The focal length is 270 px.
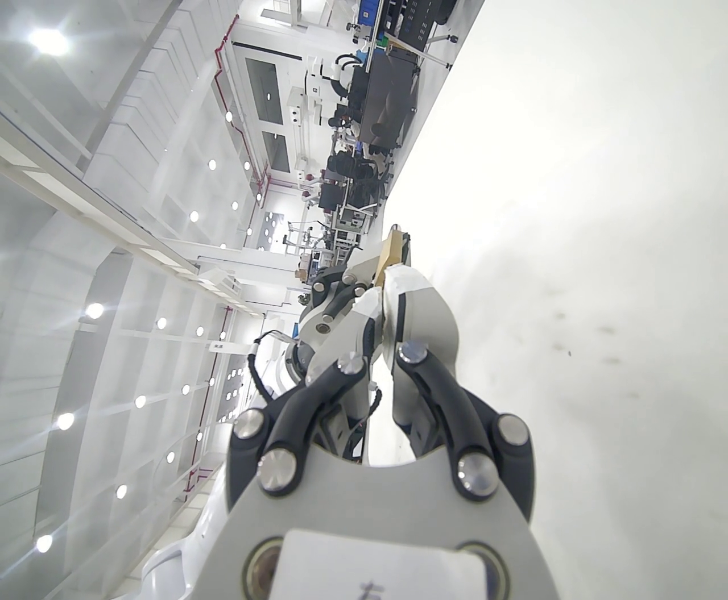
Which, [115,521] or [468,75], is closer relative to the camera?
[468,75]

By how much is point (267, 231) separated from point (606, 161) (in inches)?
259.33

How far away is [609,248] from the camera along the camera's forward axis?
12.4 cm

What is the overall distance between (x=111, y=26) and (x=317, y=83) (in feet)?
7.756

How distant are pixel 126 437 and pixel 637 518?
5.602 metres

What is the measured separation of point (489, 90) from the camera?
257mm

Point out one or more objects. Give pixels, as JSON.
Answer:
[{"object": "lock", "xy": [392, 248]}]

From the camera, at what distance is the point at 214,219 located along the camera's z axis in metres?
5.454

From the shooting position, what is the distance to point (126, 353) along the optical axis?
3608 mm

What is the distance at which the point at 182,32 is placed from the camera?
3306 millimetres

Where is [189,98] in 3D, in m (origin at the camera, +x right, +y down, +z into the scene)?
(-2.678, -2.746, 3.785)

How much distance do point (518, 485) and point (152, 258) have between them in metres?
4.890

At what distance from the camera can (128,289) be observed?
351.3cm

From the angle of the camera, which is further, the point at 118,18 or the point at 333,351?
the point at 118,18

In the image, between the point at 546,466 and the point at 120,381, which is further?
the point at 120,381

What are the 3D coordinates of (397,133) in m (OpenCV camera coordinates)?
(0.373, -2.057, 3.673)

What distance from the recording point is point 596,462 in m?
0.115

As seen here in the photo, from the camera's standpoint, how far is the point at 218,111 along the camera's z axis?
15.516ft
